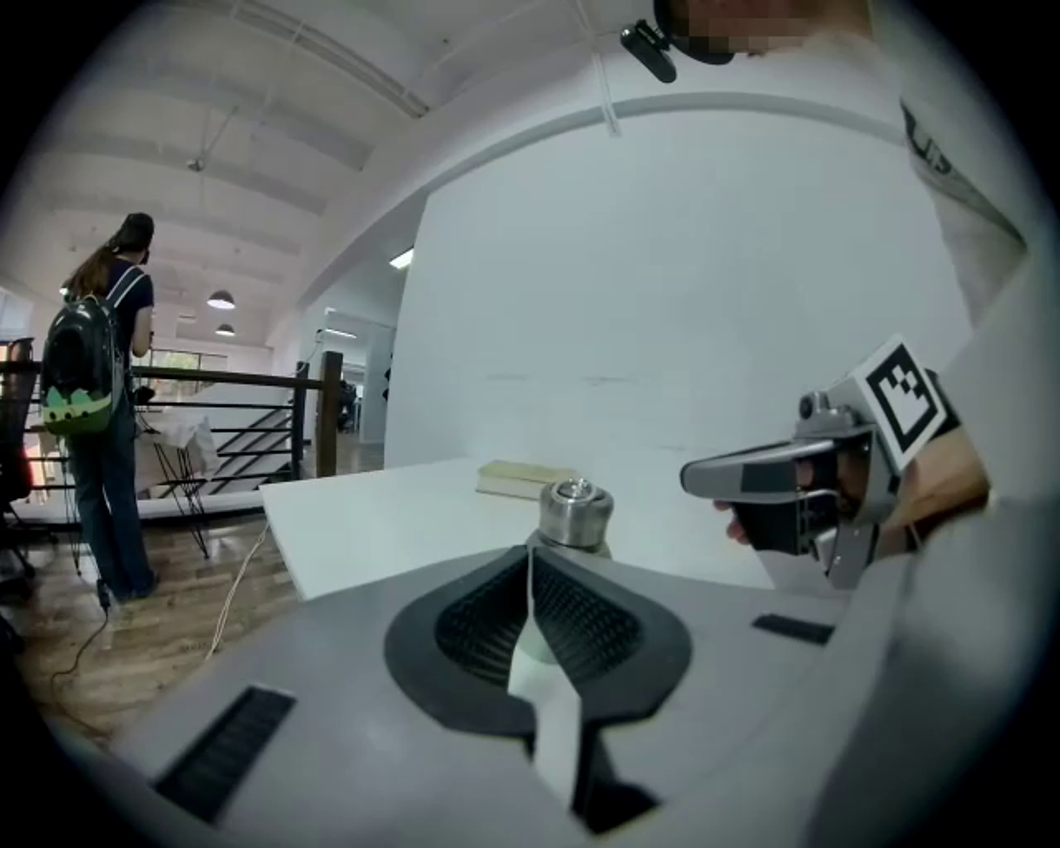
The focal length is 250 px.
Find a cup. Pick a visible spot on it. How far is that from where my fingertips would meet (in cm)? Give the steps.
Where the fingertips would meet: at (546, 538), depth ≈ 11.0 cm
Cup: at (572, 510), depth ≈ 15.4 cm
Forward = object depth − fingertip depth = 15.4 − 11.0 = 4.4 cm
Right of the fingertips ≈ 2.0 cm
Down from the fingertips ≈ 0.2 cm
Total distance = √(forward² + right² + down²) = √(4.4² + 2.0² + 0.2²) = 4.8 cm
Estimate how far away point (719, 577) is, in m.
0.27
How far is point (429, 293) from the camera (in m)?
1.00
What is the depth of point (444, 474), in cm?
64.1
